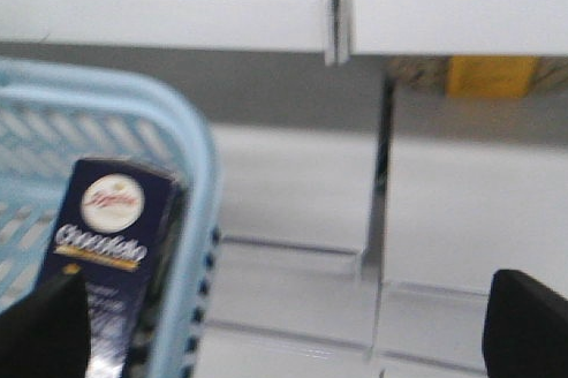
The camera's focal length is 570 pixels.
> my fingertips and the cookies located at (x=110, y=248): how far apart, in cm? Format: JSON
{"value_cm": 12.6}
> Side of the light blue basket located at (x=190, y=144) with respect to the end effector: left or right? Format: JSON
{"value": "left"}
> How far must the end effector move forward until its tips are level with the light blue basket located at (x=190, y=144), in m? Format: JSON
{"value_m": 0.140}
